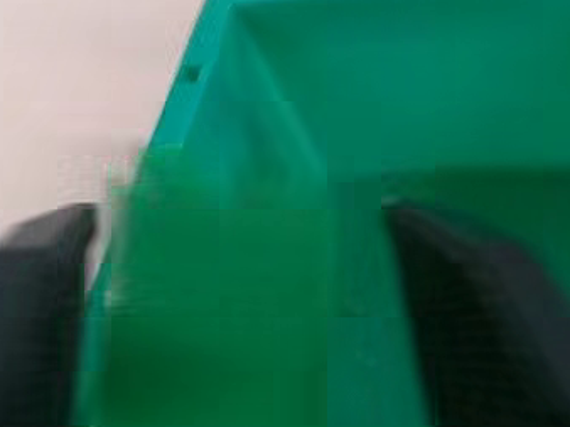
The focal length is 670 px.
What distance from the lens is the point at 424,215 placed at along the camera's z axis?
0.10 meters

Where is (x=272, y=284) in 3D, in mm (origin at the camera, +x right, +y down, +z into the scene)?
(-2, 11, 107)

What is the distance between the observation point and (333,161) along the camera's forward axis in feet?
0.74

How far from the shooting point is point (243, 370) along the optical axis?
10.6cm

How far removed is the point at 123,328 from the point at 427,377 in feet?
0.15

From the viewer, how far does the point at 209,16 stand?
0.19 m

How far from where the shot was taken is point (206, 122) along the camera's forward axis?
0.565ft

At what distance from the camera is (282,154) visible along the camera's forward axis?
8.27 inches

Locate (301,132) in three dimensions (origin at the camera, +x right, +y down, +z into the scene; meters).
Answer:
(0.005, -0.027, 0.218)

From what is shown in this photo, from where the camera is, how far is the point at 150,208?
0.353 feet

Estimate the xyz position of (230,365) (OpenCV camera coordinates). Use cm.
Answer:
(-0.9, 2.4, 10.5)

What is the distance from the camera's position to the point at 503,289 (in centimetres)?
7.1

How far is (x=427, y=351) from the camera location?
0.09 metres
